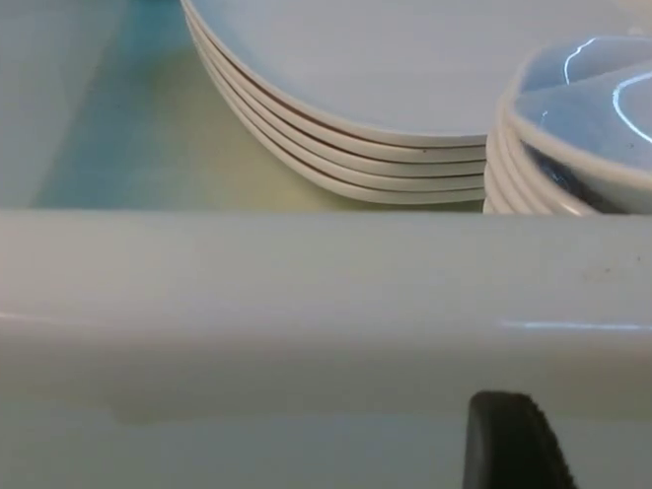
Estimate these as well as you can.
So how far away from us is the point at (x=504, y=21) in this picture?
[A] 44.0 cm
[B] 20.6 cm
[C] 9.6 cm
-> A
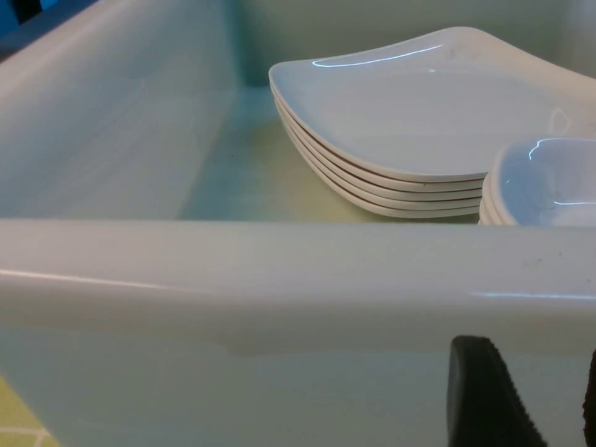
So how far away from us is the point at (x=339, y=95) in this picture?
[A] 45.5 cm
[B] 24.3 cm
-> A
